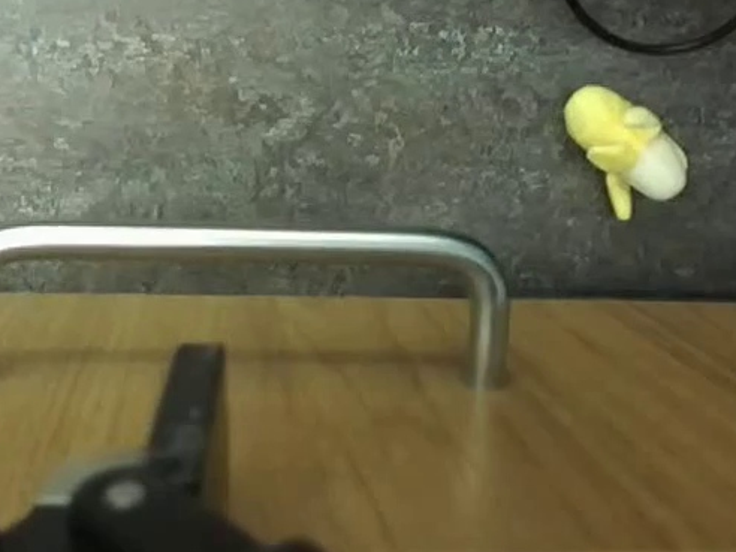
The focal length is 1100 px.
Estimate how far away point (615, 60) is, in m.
0.955
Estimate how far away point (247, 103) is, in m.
0.930
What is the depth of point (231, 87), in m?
0.926
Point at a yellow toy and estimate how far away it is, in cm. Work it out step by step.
Pixel: (620, 135)
Edge pixels: (592, 85), (659, 199)
Size in the image = √((659 - 592)² + (199 - 85)²) = 132 px
Physical size ≈ 11.4 cm
Depth = focal length · physical size / size in the image = 1100 · 11.4 / 132 = 95.0 cm
